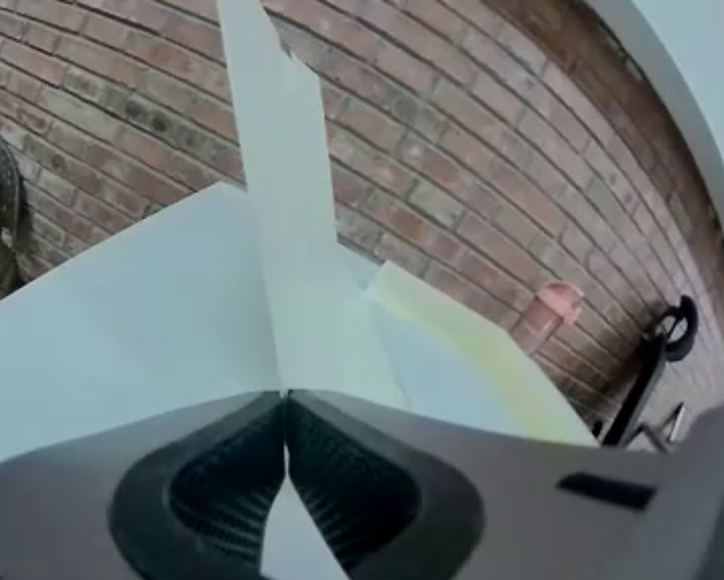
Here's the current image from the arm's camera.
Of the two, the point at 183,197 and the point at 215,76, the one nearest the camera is the point at 215,76.
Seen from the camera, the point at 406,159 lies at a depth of 52.2 centimetres.
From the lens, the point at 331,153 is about 49.3 centimetres away.
